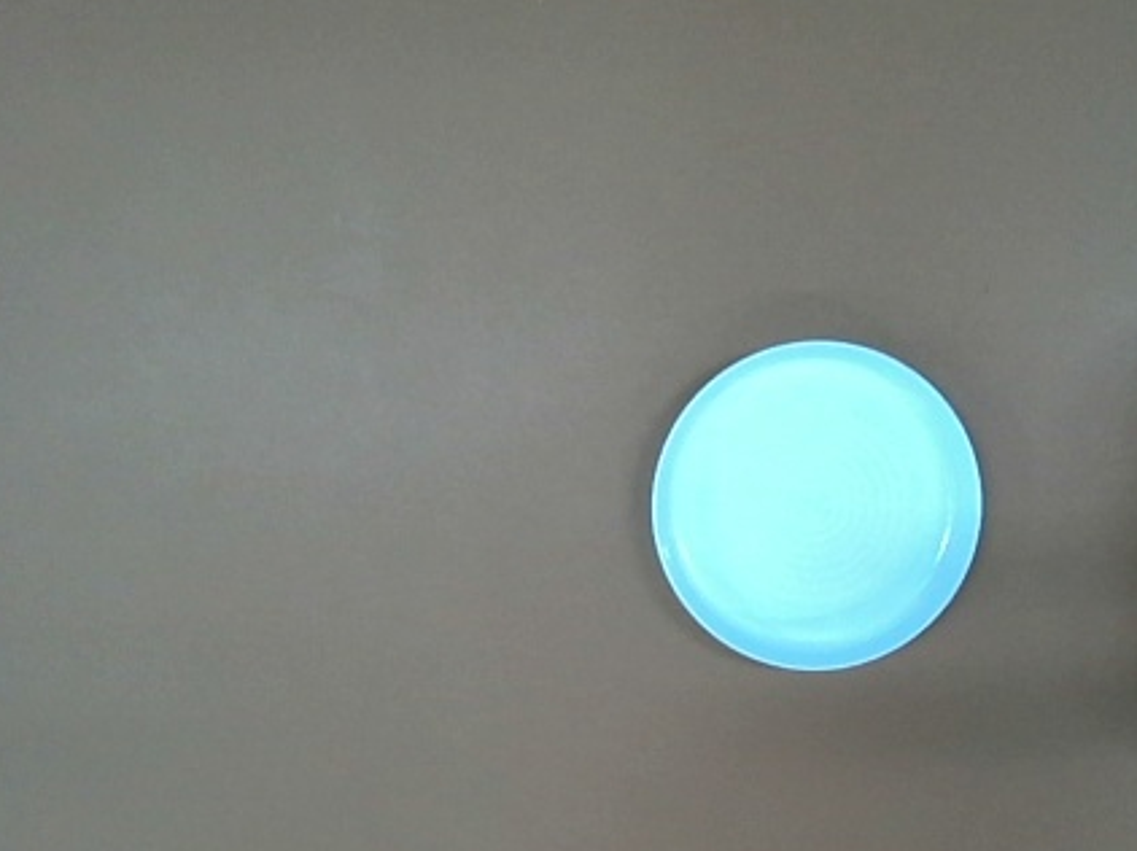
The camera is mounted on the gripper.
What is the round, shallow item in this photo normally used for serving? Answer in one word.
Food

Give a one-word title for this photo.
Plate

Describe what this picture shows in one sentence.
A round, light blue plate with a raised rim sits empty on a plain grey-brown surface.

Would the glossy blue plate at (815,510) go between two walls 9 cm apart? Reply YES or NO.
NO

